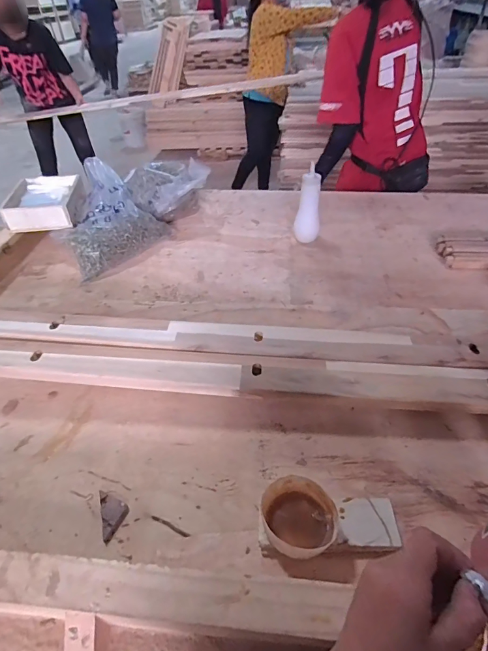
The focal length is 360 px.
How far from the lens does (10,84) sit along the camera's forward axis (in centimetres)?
206.1

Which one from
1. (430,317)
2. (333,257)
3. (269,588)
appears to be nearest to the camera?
(269,588)

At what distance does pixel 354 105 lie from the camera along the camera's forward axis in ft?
3.866

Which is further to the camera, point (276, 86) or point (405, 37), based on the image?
point (276, 86)

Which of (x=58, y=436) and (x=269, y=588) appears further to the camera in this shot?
(x=58, y=436)

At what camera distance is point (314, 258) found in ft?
2.934

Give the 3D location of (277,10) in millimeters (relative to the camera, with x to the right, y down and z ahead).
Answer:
(184, -1724, 1995)

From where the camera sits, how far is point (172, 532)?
461 mm

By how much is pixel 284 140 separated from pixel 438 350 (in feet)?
6.220

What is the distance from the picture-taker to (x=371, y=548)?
0.424m

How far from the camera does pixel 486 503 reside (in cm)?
47.0

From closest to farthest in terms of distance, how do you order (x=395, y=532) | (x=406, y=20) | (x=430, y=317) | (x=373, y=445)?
(x=395, y=532) < (x=373, y=445) < (x=430, y=317) < (x=406, y=20)

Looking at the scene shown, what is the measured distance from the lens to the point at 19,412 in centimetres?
59.7

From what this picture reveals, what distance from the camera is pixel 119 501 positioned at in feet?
1.572

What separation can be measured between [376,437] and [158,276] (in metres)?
0.568

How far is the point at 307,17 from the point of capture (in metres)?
2.053

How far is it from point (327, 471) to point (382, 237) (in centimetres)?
65.9

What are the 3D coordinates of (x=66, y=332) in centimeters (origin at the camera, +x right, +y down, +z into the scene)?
(-29.6, 1.1, 60.9)

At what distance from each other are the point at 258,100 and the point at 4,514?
247.9 cm

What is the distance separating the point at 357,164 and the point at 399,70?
0.297 meters

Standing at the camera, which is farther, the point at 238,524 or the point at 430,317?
the point at 430,317

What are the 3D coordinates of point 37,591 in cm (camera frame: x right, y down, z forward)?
(-20.4, 26.3, 36.1)

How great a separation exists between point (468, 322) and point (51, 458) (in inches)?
29.97
